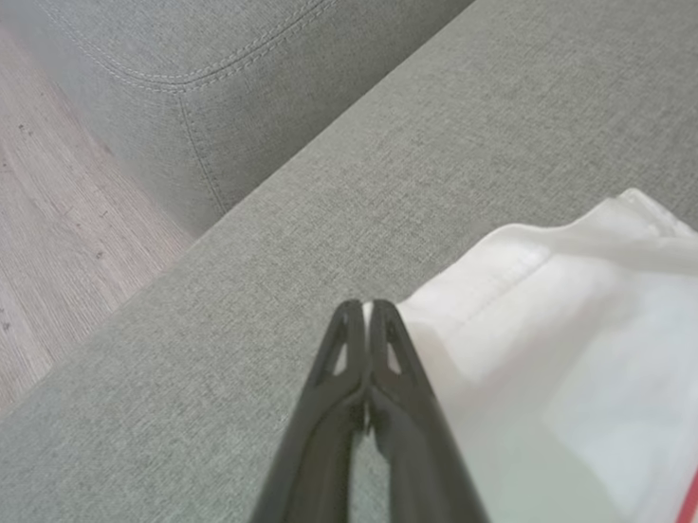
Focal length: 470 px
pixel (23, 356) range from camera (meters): 0.621
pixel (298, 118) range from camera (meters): 0.320
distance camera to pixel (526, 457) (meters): 0.124
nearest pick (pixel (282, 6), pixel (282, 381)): pixel (282, 381)
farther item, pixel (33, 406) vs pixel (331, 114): pixel (331, 114)
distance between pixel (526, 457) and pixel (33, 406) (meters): 0.191
